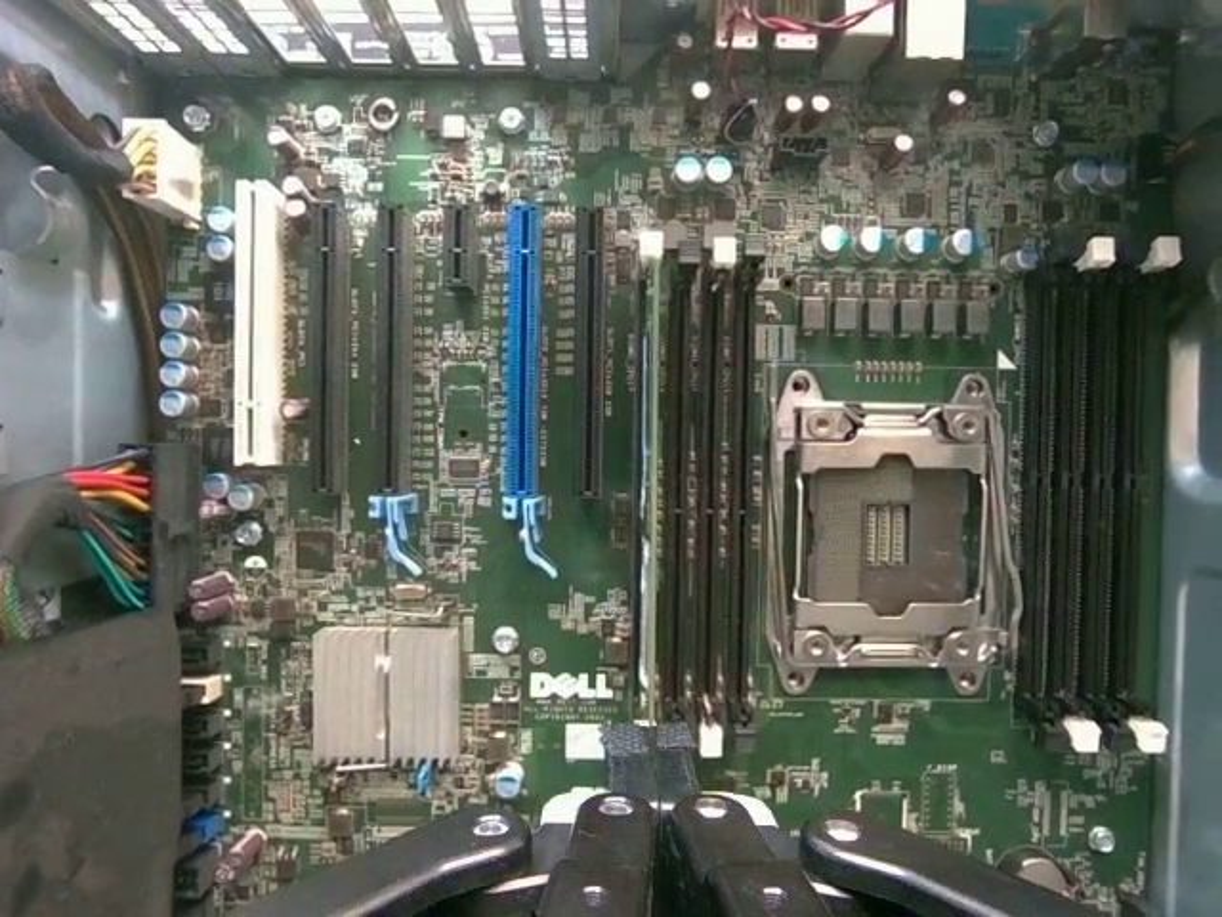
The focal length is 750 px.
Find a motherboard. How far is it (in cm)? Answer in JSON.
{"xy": [480, 383], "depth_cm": 24.2}
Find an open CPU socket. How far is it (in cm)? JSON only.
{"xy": [888, 526], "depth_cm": 24.2}
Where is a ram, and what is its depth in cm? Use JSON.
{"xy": [648, 480], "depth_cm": 23.3}
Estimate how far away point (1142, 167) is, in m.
0.24
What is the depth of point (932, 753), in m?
0.24
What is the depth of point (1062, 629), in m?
0.24
